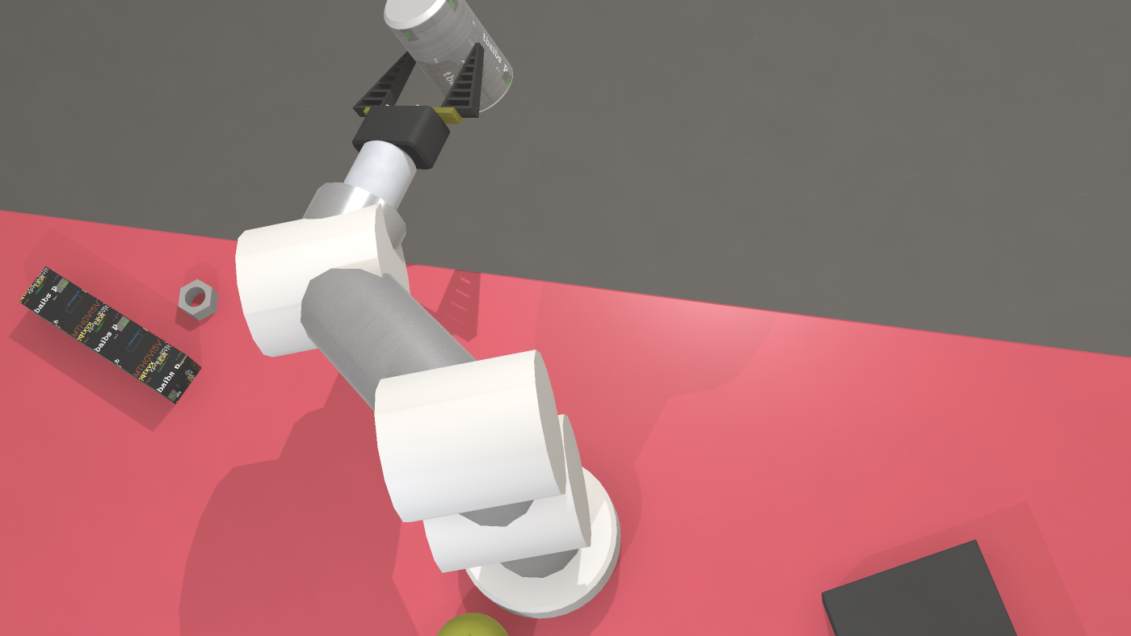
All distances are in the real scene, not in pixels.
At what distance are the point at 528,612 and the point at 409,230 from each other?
111.5 cm

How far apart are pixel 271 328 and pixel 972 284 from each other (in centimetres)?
123.8

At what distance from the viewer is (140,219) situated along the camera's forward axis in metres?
2.42

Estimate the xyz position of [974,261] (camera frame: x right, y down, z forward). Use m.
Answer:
(0.576, -0.080, 2.172)

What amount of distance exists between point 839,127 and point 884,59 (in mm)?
131

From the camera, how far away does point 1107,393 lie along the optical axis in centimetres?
132.2

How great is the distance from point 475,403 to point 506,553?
16.6cm

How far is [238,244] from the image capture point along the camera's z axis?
4.032 feet

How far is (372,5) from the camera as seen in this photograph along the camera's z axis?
2487 millimetres

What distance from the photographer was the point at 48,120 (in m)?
2.51

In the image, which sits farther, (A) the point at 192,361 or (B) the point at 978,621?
(A) the point at 192,361

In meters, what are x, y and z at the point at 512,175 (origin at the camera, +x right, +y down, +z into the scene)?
(-0.080, -0.216, 2.338)

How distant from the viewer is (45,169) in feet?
8.13

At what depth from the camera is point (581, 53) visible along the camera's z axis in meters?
2.39

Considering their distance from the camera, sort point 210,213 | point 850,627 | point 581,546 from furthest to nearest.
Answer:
point 210,213 > point 850,627 > point 581,546

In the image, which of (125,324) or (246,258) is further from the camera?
(125,324)

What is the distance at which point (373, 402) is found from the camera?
1.14 m
